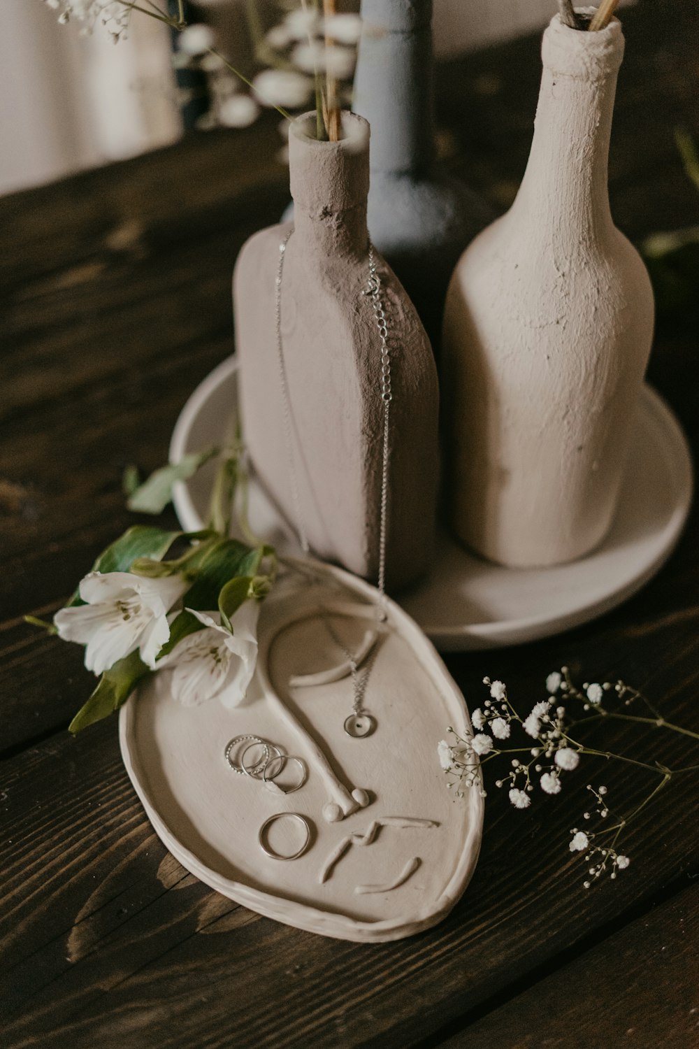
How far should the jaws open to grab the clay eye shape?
38 millimetres.
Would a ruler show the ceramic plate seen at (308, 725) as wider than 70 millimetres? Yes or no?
Yes.
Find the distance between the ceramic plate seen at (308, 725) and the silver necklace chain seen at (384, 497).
91 millimetres.
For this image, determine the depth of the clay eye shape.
556 millimetres.
